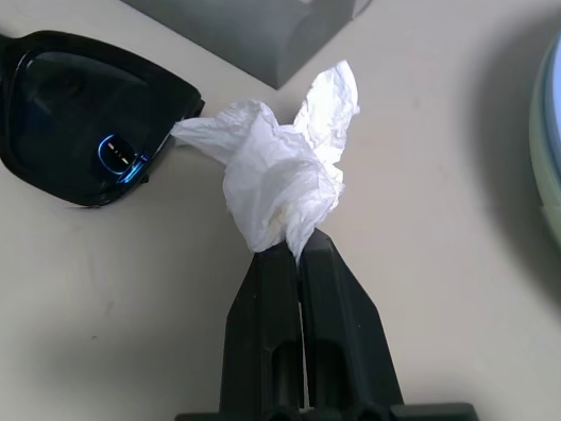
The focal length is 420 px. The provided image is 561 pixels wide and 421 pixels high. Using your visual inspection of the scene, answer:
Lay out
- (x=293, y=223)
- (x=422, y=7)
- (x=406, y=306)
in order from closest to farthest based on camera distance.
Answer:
(x=293, y=223)
(x=406, y=306)
(x=422, y=7)

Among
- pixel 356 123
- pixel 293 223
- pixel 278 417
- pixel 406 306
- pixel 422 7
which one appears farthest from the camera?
pixel 422 7

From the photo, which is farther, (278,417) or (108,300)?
(108,300)

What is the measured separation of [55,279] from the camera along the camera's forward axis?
133 mm

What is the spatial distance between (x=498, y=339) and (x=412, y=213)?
4.9 cm

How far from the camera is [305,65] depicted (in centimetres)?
18.5

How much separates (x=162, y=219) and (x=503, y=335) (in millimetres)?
117

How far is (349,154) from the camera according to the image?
0.162m

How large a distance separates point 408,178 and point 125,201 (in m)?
0.105

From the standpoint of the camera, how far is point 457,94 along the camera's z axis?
183 millimetres

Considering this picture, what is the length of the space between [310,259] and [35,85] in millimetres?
121

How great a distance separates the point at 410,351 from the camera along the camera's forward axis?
0.417ft

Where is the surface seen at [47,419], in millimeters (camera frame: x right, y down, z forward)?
(-65, 58, 112)

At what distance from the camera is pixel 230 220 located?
146mm

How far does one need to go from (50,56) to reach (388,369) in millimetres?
154

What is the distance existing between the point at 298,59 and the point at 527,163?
99mm

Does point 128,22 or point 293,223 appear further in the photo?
point 128,22

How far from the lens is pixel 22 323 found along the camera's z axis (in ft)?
0.409

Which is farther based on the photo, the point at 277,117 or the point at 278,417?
the point at 277,117

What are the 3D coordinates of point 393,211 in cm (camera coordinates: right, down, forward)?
(4.0, 0.0, 15.1)

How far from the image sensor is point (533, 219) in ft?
0.499

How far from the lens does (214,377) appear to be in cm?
12.0

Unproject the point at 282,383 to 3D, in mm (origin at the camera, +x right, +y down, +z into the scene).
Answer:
(0, 32, 78)
